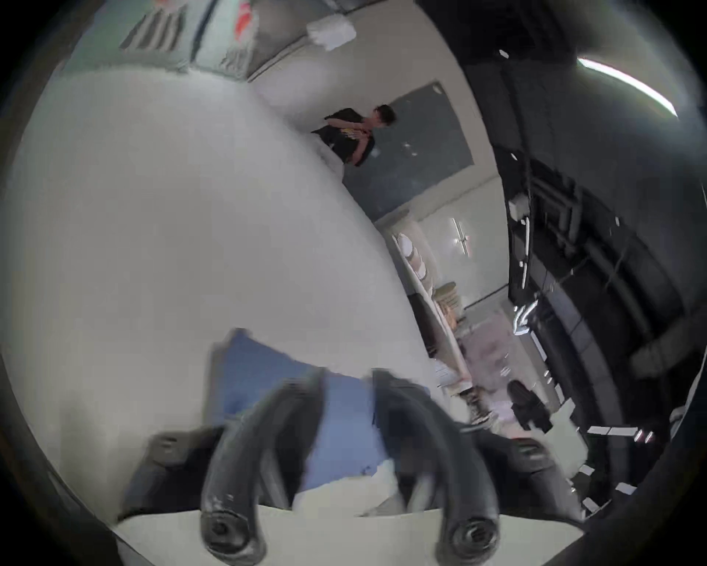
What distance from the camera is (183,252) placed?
6.36 inches

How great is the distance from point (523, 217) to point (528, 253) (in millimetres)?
1009

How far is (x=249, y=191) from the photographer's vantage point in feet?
1.03

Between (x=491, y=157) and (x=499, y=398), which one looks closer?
(x=491, y=157)

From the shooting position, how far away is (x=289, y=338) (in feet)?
0.80

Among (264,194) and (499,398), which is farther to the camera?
(499,398)

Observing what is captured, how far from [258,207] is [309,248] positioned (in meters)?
0.14

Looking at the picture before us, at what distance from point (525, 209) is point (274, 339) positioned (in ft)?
15.91

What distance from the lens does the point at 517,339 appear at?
5.34m

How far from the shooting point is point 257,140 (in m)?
0.45

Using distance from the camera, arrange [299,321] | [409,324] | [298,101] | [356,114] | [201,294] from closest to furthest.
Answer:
[201,294]
[299,321]
[409,324]
[356,114]
[298,101]

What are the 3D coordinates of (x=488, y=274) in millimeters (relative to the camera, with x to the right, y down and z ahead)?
(3406, -219, 4635)

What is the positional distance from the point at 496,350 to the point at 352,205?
7.20 metres

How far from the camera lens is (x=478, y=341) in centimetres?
634.0

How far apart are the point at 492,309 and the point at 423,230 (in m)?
4.41

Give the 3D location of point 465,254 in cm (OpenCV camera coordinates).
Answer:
(238.0, -61.9, 406.4)

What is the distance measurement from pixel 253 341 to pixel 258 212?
217mm

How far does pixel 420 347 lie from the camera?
0.90 metres

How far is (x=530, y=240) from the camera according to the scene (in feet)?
9.41

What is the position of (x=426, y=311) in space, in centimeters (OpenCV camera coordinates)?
(76.4, 30.0, 210.0)

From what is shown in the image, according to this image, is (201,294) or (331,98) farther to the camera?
(331,98)

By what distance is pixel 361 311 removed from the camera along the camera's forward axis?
48.6 cm

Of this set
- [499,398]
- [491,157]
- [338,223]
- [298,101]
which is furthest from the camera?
[499,398]
